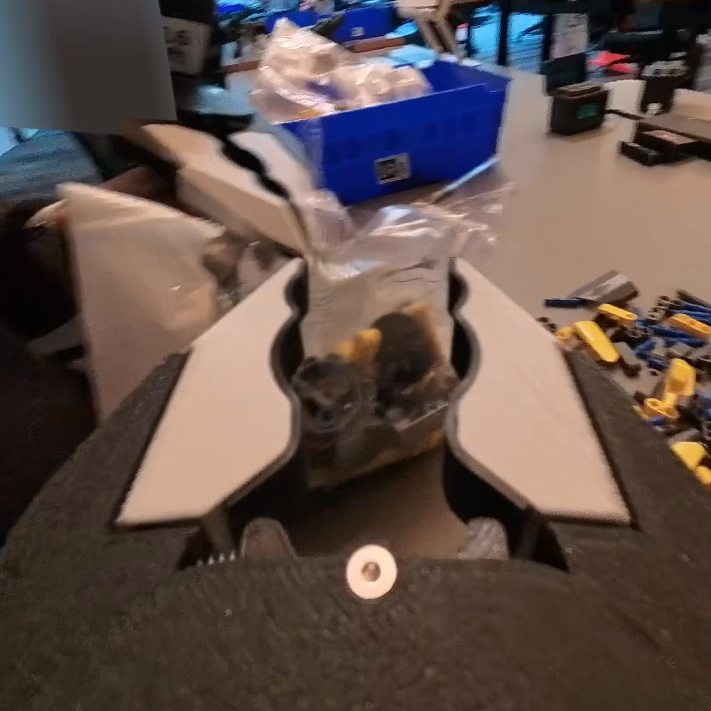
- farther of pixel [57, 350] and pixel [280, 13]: pixel [280, 13]
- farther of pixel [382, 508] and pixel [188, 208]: pixel [382, 508]
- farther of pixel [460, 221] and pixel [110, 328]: pixel [460, 221]
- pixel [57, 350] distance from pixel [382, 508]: 12 inches
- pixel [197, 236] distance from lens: 6 inches
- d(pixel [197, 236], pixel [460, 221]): 4 inches
